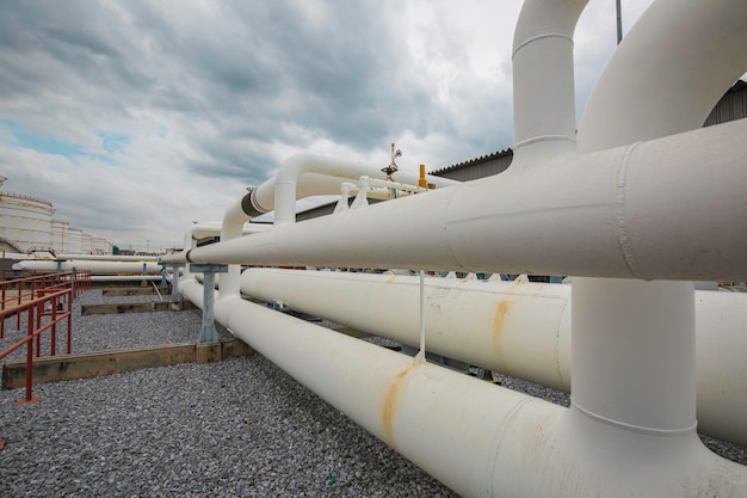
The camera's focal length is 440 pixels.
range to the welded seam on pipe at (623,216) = 1.58 metres
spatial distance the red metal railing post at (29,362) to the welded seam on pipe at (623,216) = 5.58 metres
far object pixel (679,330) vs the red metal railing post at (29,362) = the red metal railing post at (29,362)
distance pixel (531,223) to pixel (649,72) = 0.90 metres
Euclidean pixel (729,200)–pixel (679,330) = 0.86 metres
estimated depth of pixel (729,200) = 1.41 metres
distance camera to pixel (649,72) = 1.95 metres
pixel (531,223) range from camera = 1.80 metres
